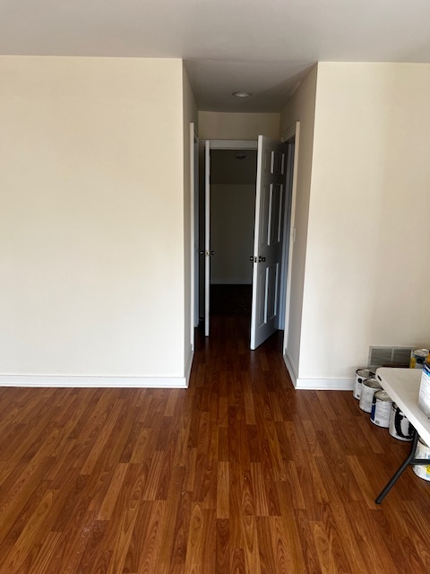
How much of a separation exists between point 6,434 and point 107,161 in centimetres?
193

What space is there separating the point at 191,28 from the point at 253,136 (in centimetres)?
222

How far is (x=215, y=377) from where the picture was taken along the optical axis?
3.29 m

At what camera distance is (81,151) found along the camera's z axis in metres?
2.70

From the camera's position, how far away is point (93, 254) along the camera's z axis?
9.38ft

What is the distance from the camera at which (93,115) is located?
8.71ft

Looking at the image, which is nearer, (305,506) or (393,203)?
(305,506)

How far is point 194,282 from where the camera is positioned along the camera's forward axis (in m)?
4.27

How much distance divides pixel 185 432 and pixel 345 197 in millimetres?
1971

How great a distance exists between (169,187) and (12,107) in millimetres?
1196

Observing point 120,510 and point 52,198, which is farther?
point 52,198

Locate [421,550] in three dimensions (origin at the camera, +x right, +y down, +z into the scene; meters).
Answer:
(0.91, 1.15, 1.69)

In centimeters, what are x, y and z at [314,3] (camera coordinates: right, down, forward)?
(46, -130, 176)

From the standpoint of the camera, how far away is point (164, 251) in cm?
286

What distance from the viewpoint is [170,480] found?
2.09m

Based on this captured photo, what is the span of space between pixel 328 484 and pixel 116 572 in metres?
1.13

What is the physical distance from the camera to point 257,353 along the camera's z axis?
12.4 ft

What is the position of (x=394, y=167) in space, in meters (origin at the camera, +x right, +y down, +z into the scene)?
(1.27, -0.84, 2.71)

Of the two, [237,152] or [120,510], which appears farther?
[237,152]

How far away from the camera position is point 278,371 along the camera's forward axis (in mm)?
3412

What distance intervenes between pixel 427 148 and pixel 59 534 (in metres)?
3.16

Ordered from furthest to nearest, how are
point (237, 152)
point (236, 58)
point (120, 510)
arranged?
point (237, 152) → point (236, 58) → point (120, 510)

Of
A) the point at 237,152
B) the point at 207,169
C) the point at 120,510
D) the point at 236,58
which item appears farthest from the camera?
the point at 237,152
